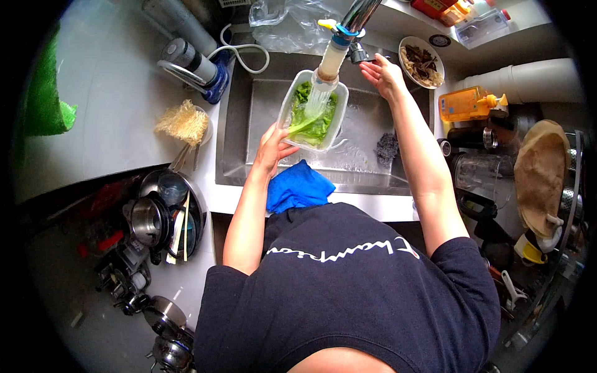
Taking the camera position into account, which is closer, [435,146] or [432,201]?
[432,201]

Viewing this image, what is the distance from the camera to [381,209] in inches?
20.30

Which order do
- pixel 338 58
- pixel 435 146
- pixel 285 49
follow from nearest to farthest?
pixel 338 58 → pixel 435 146 → pixel 285 49

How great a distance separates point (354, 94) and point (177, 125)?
61.3 centimetres

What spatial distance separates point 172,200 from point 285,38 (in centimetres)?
52.2

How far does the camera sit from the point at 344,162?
0.71m

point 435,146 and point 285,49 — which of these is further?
point 285,49

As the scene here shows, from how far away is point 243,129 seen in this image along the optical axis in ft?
2.11

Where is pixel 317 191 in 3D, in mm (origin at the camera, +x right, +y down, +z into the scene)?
(32, 31, 486)

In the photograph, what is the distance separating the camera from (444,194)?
245mm

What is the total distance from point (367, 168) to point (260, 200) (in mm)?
498

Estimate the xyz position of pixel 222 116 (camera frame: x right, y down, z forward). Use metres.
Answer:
(-0.217, -0.164, 0.455)

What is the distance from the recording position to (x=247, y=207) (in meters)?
0.35

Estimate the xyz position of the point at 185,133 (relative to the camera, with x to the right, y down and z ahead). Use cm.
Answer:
(-24.4, -9.2, 32.7)

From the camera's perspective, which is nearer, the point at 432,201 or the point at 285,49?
the point at 432,201

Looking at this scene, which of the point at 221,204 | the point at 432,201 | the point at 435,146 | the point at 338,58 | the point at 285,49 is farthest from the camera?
the point at 221,204

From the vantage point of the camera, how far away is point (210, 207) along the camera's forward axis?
0.49m

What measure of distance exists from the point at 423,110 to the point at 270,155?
655 millimetres

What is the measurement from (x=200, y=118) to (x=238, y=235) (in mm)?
260

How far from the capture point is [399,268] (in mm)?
190

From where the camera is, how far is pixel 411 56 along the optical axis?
41.4 centimetres

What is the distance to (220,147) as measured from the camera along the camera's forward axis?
46.8 centimetres

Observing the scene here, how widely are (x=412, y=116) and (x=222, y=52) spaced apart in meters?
0.48
